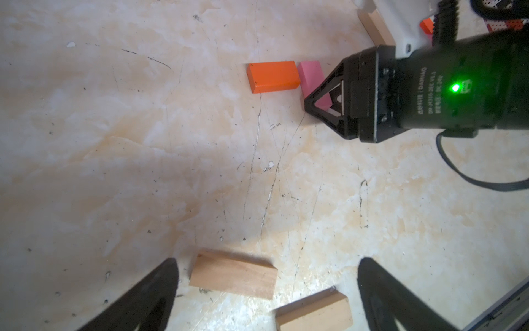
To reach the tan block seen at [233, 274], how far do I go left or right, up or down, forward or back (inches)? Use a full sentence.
The fingertips will meet the tan block seen at [233, 274] after a gripper-frame move of 1.2 in left, 2.7 in down and 1.7 in forward.
